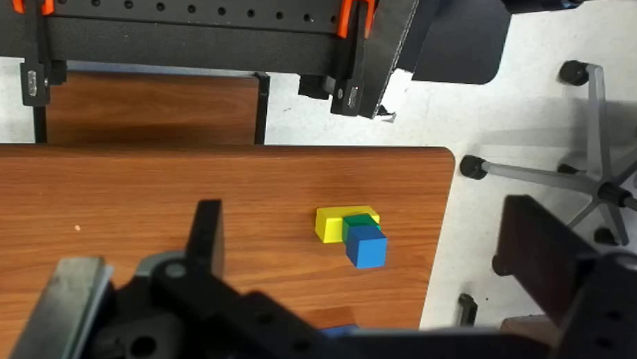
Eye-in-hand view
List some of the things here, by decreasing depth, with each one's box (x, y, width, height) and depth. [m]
- yellow block: [315, 205, 65, 39], 0.533 m
- blue cube: [344, 225, 44, 44], 0.479 m

